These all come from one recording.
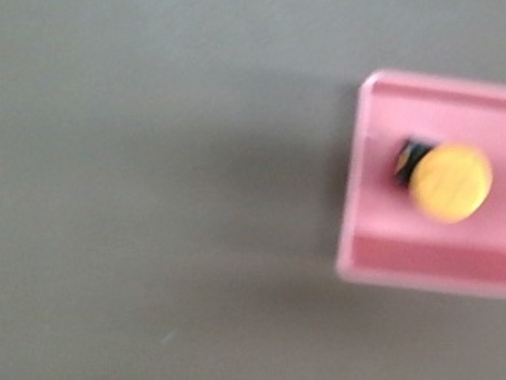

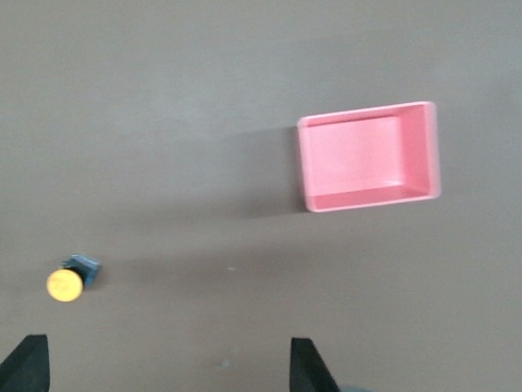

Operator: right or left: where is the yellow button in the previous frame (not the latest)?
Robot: right
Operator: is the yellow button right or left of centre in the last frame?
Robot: left
